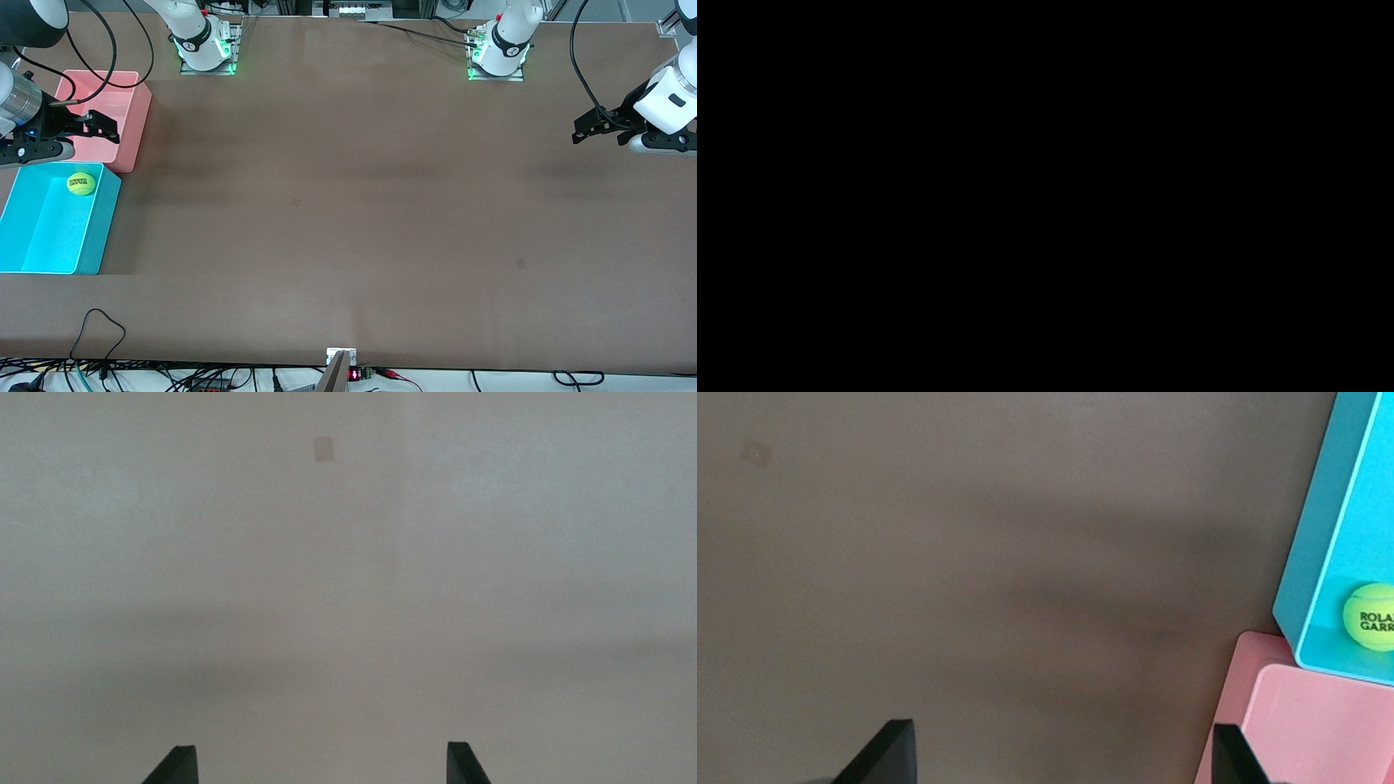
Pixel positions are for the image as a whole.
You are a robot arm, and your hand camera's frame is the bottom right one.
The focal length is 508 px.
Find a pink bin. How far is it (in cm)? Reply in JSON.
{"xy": [1321, 730], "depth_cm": 58.2}
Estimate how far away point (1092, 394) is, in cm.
49.6
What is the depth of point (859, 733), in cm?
58.8
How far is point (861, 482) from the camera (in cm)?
51.8
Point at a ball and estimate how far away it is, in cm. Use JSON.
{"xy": [1382, 616], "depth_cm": 49.1}
